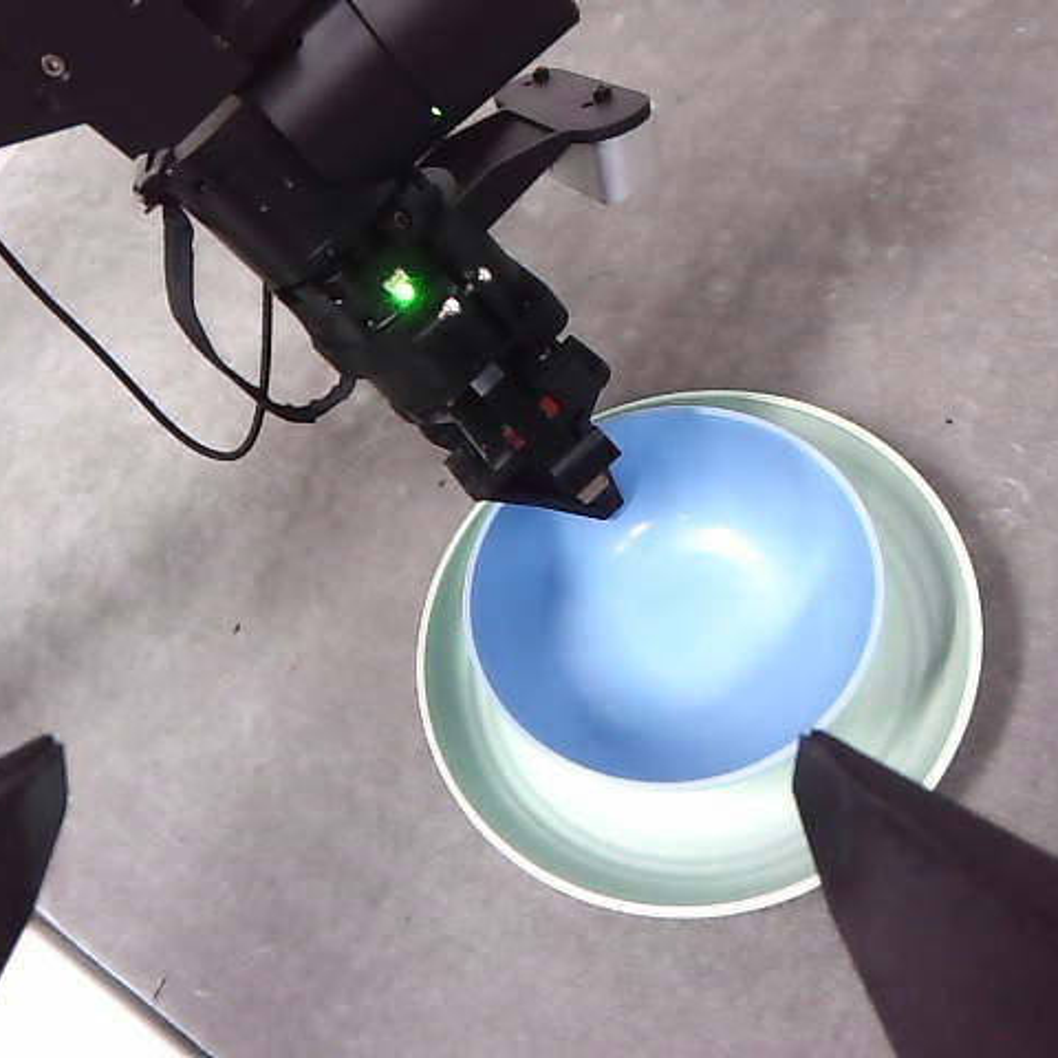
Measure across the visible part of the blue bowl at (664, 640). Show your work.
Actual size ≈ 13.3 cm
Edges: (524, 726), (837, 471)
Size in the image = √((837 - 524)² + (726 - 471)²) = 404 px
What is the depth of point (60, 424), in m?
0.614
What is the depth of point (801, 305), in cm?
42.2
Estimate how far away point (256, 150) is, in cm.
24.6
